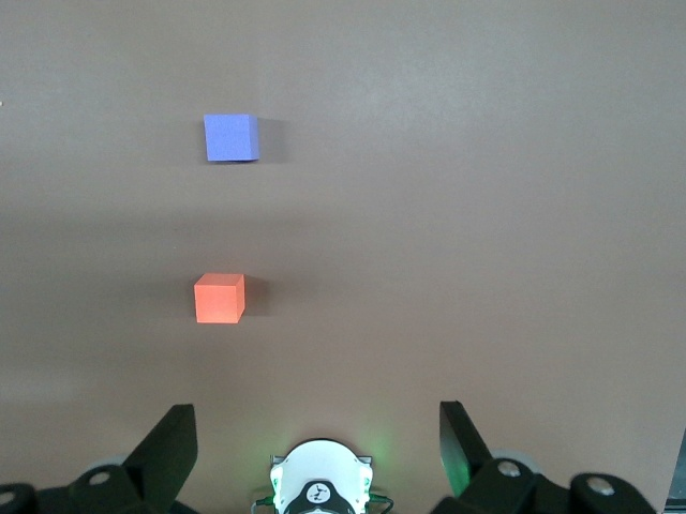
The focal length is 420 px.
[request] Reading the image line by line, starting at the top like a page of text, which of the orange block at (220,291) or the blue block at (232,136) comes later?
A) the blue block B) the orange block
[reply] B
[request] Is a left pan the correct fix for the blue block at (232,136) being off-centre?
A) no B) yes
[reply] B
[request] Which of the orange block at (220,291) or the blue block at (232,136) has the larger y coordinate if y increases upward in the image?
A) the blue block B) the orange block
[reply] A
